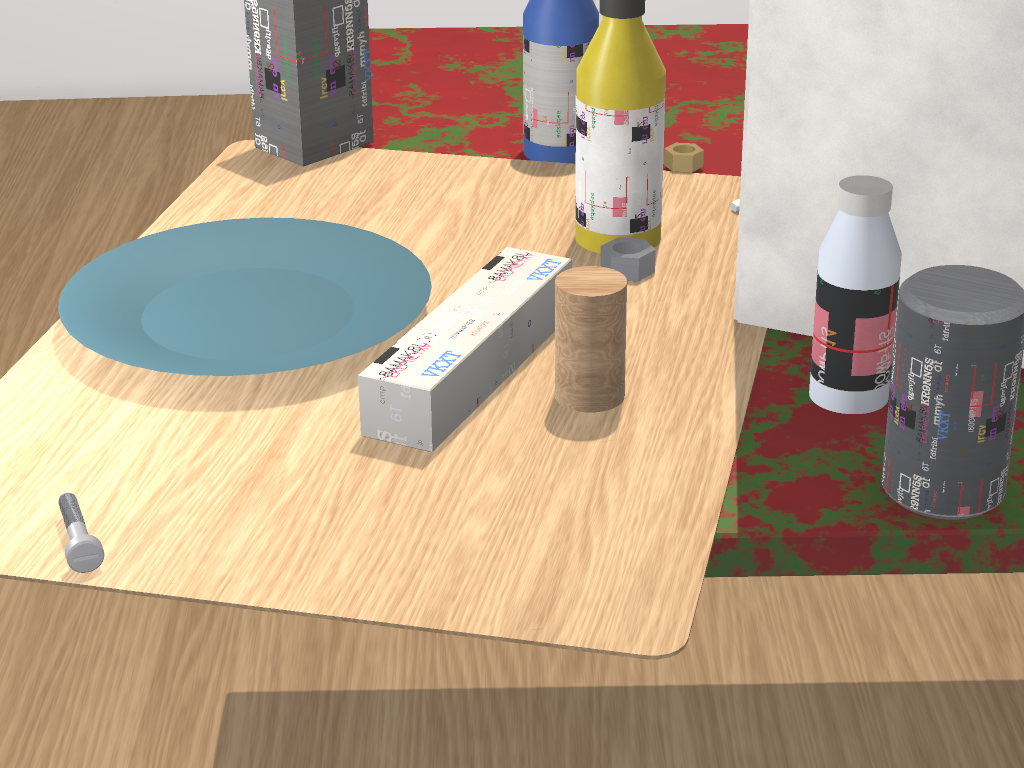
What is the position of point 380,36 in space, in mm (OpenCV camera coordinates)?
(-119, -314, 1783)

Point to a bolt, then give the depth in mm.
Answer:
(80, 543), 994 mm

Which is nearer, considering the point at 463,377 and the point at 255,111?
the point at 463,377

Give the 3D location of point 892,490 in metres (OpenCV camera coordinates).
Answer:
(0.204, 0.057, 1.056)

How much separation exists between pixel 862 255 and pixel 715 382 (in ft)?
0.42

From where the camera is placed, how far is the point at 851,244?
110.7 centimetres

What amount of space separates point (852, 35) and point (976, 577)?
1227 millimetres

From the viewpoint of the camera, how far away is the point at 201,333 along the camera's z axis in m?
1.24

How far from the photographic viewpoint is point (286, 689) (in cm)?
206.7

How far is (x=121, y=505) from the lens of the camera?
1.06 m

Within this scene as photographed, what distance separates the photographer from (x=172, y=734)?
200.1 cm

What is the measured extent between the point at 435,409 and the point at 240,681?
1.05 meters

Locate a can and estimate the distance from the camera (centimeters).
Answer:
(953,391), 100.7 centimeters

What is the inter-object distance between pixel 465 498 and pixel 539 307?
0.19m

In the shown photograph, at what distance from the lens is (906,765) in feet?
6.39

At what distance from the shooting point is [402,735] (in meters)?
2.00

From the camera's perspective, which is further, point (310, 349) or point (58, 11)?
point (58, 11)

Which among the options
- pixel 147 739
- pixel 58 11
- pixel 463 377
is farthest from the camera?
pixel 58 11

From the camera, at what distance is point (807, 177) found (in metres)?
1.19
